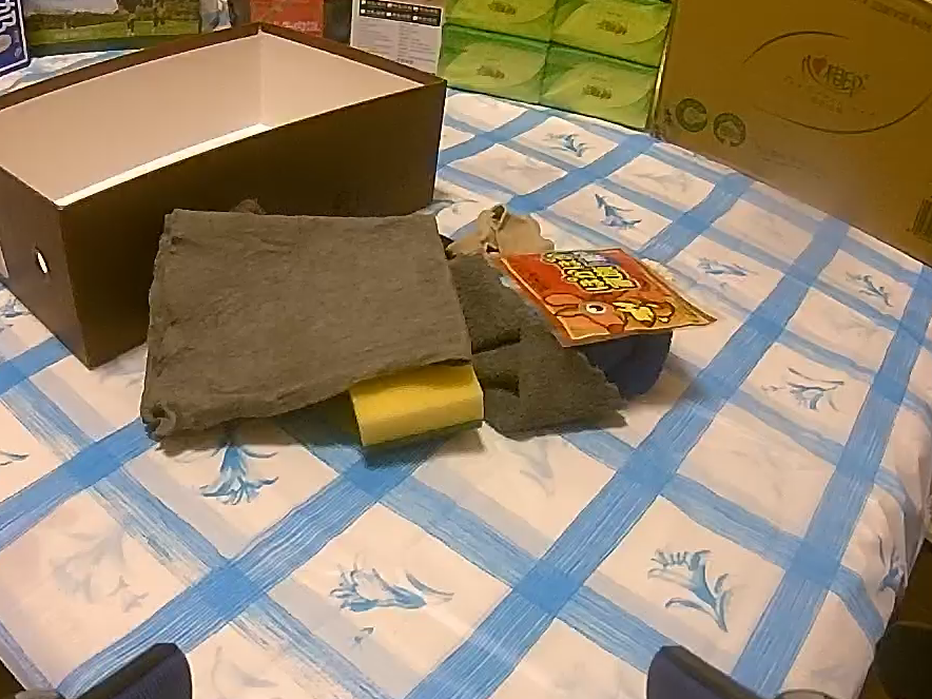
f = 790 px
Input: Width of the grey cloth at (271, 314) greater than 7.8 centimeters? (Y/N)
Output: Y.
Input: How long is the yellow sponge at (423, 400) at its longest point? (Unit: cm) Use a full sentence.
Output: In real life, the yellow sponge at (423, 400) is about 7.0 centimeters long.
Input: Would a ruler show the yellow sponge at (423, 400) as wider than 7.5 centimeters? (Y/N)
Output: N.
Input: How far is the red printed packet at (593, 295) from me, looking through this camera? (Unit: cm) Use a full sentence.
Output: The distance between the lens and the red printed packet at (593, 295) is 48.9 centimeters.
Input: What's the length of the vector from the dark box at (65, 171) to the yellow sponge at (423, 400)? (Unit: cm) Use a full sentence.
Output: Measured in 3D, the distance from the dark box at (65, 171) to the yellow sponge at (423, 400) is 43.5 centimeters.
